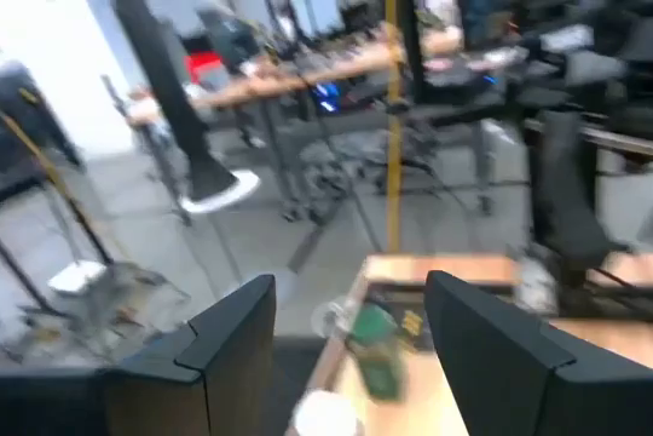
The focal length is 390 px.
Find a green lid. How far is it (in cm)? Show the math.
Pixel: (374, 327)
Edges: (362, 344), (385, 310)
Apparent size = √((385 - 362)² + (344 - 310)²) = 41 px
Physical size ≈ 4.2 cm
Depth = focal length · physical size / apparent size = 390 · 4.2 / 41 = 40.0 cm
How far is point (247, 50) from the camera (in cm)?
352.5
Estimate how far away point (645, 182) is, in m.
2.14
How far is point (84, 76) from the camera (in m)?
4.64
